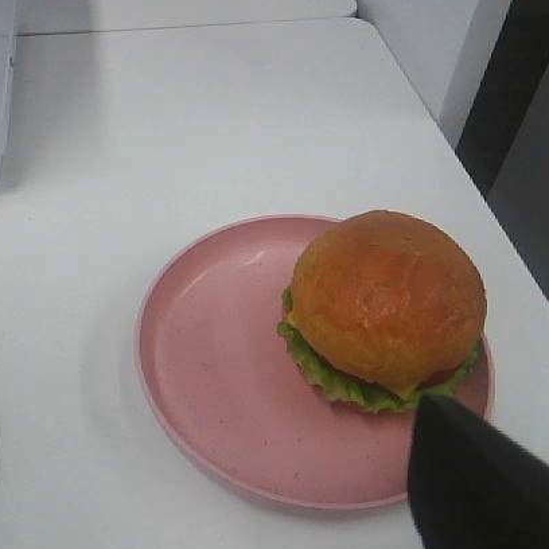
Question: I need the burger at the pink plate seen at <221, 380>. Do I move it left or right in the picture?
Answer: left

Question: Is the width of the burger small enough for fingers that open to 7 in?
Answer: yes

